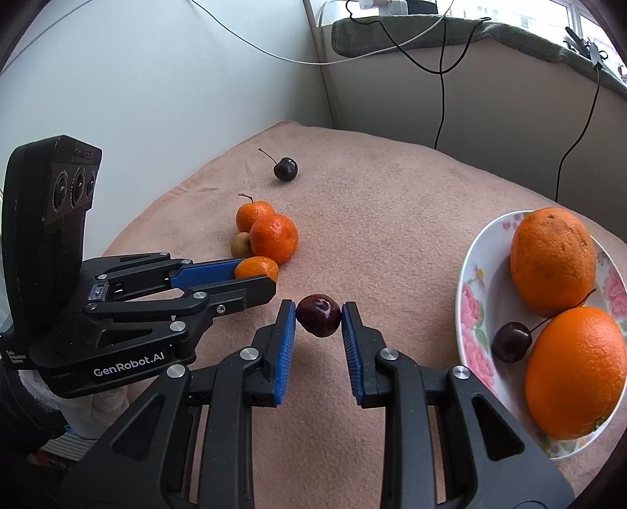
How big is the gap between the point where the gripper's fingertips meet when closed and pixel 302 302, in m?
0.01

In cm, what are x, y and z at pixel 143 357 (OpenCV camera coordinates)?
(-6.6, 4.2, 6.7)

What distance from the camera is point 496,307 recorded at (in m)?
0.12

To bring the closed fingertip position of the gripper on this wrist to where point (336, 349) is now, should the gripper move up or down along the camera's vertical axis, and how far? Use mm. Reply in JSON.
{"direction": "down", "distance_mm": 26}

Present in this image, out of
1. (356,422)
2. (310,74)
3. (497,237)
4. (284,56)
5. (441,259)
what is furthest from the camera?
(310,74)

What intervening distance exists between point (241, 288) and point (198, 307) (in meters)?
0.03

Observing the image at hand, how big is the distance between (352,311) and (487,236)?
107 millimetres

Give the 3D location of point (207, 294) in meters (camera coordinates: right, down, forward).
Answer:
(-0.055, 0.024, 0.111)

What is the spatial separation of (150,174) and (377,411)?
39.0 centimetres

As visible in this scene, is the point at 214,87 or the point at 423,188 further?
the point at 214,87

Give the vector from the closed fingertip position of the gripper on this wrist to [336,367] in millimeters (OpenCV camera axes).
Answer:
(11, 35, 1)

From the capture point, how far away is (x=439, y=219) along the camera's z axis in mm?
188

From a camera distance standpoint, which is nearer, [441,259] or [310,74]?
[441,259]

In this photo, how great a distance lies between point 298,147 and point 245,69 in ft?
0.60

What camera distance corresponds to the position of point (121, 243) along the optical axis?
0.27 m

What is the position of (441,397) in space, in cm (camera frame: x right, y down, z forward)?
(4.2, 5.0, 6.1)

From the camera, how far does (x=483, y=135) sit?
290 millimetres

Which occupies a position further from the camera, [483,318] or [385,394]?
[483,318]

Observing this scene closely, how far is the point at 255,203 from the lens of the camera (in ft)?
0.70

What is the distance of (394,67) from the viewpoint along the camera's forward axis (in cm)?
31.9

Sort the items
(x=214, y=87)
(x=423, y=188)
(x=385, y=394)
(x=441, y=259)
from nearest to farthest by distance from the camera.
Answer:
1. (x=385, y=394)
2. (x=441, y=259)
3. (x=423, y=188)
4. (x=214, y=87)

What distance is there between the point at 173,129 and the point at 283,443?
0.39 m

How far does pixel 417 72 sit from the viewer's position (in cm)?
29.7

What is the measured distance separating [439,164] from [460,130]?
16.2 centimetres

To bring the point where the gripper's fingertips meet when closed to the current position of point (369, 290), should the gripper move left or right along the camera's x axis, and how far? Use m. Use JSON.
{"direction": "right", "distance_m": 0.036}

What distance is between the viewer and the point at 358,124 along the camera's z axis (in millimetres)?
474

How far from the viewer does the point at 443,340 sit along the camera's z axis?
4.95 inches
